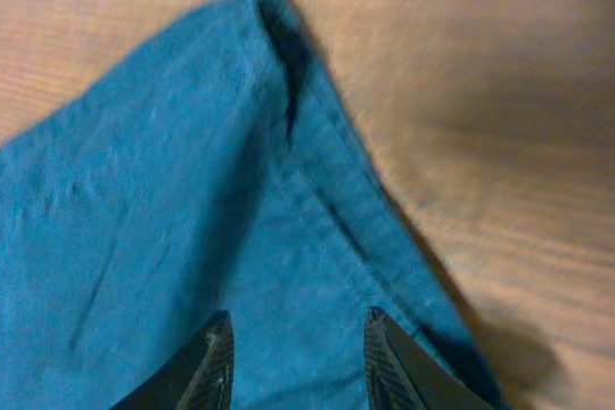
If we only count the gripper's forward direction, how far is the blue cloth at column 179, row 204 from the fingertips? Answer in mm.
Approximately 120 mm.
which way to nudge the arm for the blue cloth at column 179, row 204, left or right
The blue cloth at column 179, row 204? left.
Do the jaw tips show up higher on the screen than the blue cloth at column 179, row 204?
No.
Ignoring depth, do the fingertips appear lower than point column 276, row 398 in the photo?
No.
